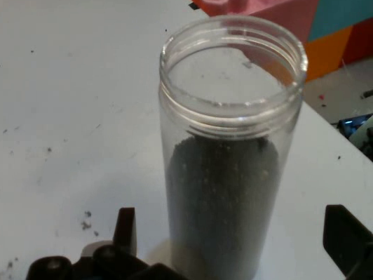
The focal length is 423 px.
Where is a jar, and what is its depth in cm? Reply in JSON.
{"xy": [230, 153], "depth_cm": 18.6}
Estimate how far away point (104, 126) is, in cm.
41.7
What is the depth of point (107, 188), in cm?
36.8
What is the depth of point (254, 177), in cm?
20.2
